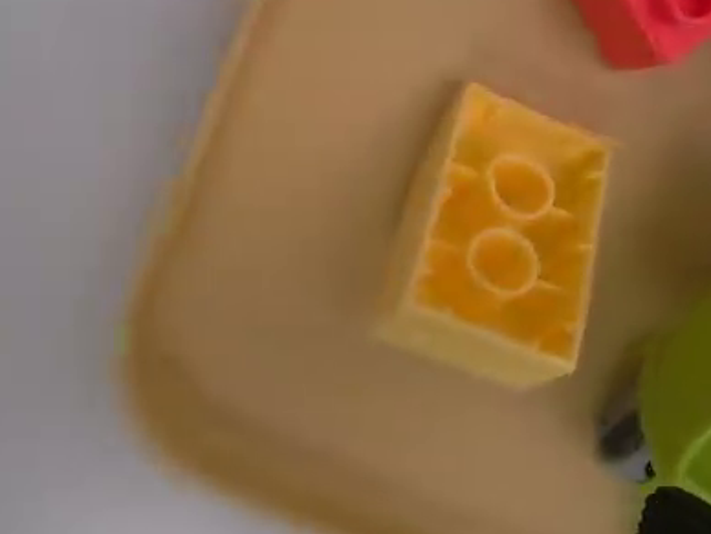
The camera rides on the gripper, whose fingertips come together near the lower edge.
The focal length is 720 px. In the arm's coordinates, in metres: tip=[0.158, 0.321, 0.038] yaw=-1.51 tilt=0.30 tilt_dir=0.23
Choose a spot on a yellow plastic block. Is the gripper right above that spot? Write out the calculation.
Yellow plastic block: pixel (497, 243)
Going straight down, the gripper lands at: (308, 374)
Error right in the picture ≈ 0.036 m
Error up in the picture ≈ 0.033 m
Picture right, in the arm's axes = (cos(yaw), sin(yaw)) = (cos(-1.51), sin(-1.51)) = (0.061, -0.998)
Picture up, in the arm's axes = (-sin(yaw), cos(yaw)) = (0.998, 0.061)
Move = error right * picture right + error up * picture up = 0.036 * (0.061, -0.998) + 0.033 * (0.998, 0.061) = (0.035, -0.034) m
New position = tip + move = (0.158, 0.321) + (0.035, -0.034) = (0.193, 0.287) m
Length of the move = sqrt(0.035^2 + (-0.034)^2) = 0.049 m
Lined up (within 0.02 m)? 0.049 >= 0.02, so no
